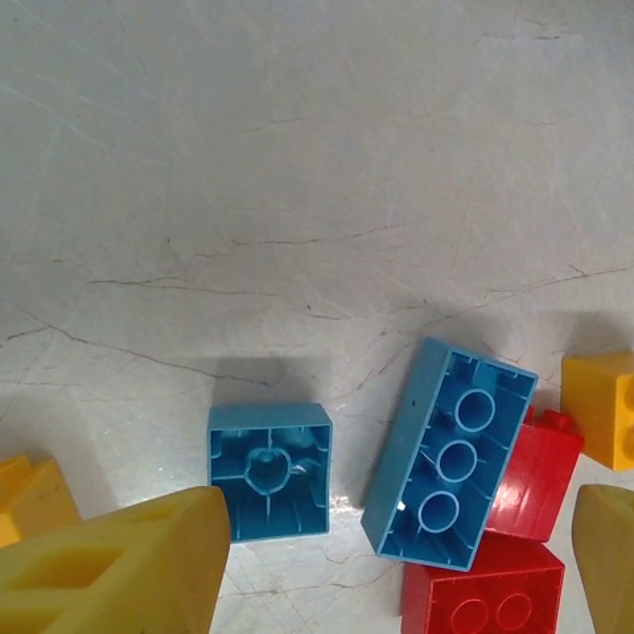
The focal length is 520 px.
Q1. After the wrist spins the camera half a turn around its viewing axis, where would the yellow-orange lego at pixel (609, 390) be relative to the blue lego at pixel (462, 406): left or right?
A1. left

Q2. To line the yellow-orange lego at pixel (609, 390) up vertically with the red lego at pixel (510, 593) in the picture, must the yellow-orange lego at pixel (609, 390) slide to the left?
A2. yes

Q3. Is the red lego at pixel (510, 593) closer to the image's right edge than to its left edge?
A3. yes

